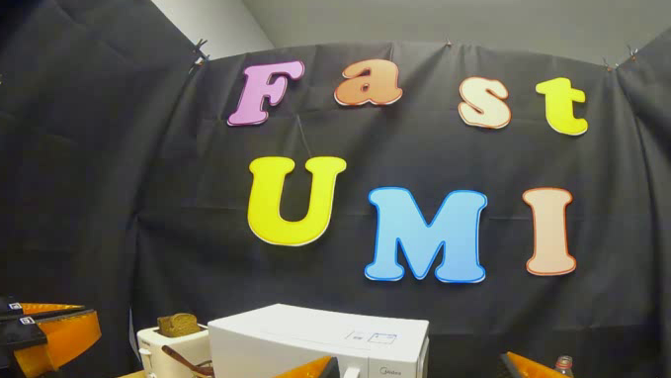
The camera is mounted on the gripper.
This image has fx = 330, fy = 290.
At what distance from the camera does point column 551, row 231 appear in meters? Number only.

0.76

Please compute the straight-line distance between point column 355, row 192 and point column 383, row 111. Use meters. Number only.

0.33

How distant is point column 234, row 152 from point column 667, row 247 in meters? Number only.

1.46

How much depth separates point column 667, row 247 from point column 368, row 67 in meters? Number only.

0.62

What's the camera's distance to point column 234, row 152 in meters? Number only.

1.13

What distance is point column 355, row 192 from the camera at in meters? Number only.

0.97

